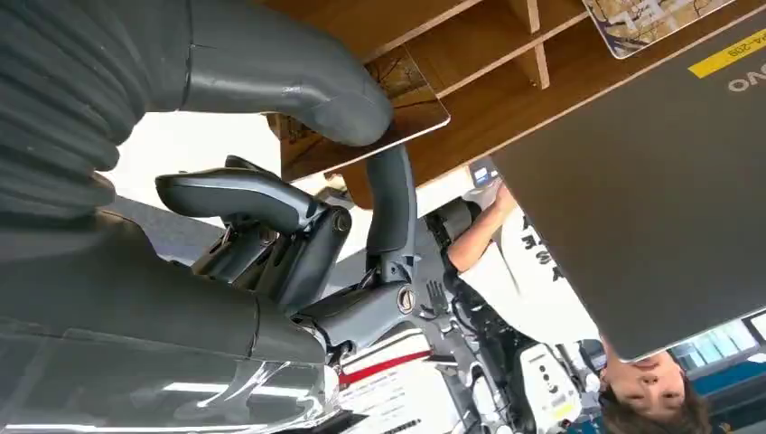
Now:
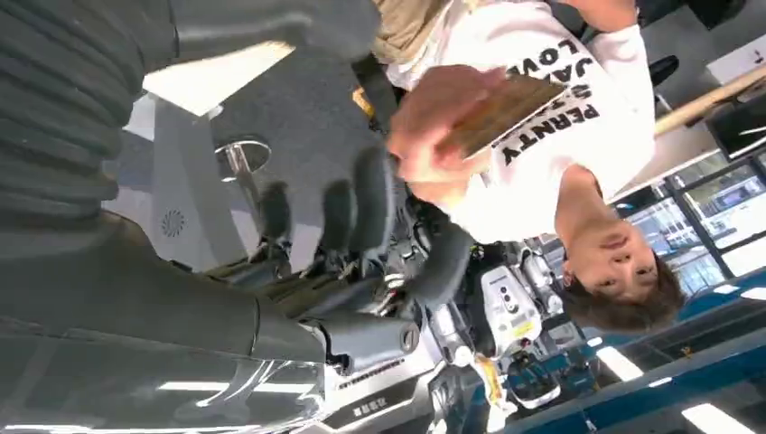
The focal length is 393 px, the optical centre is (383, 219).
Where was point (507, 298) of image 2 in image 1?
[546, 377]
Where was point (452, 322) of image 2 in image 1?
[491, 400]
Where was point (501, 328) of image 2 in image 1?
[542, 408]
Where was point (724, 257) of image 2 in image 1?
[753, 321]
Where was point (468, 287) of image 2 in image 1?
[507, 363]
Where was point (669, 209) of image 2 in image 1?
hidden
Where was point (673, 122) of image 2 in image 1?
hidden
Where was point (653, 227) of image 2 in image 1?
hidden
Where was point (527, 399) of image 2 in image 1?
out of view
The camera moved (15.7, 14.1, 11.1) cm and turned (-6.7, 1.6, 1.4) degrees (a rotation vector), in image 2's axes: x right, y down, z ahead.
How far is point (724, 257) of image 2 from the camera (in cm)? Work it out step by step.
Same point in image 1: (753, 321)
Lens distortion: small
With the camera's turn undone = (753, 321) rotated by (6.7, -1.6, -1.4) degrees = (727, 263)
Parallax in y = 263 − 257 = 6 px, too small to triangulate
Estimated depth ≈ 532.6 cm
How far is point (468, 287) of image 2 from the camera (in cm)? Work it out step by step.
Same point in image 1: (507, 363)
Lens distortion: small
With the camera's turn undone = (507, 363) rotated by (6.7, -1.6, -1.4) degrees = (494, 309)
Parallax in x = 494 − 468 = 26 px
Pixels from centre = 494 − 383 = 111 px
Depth = (focal length × move right − pixels from centre × move ahead) / parallax = (393 × 15.7 − 111 × 11.1) / 26 = (6170.1 − 1232.1) / 26 = 4938 / 26 = 189.9 cm
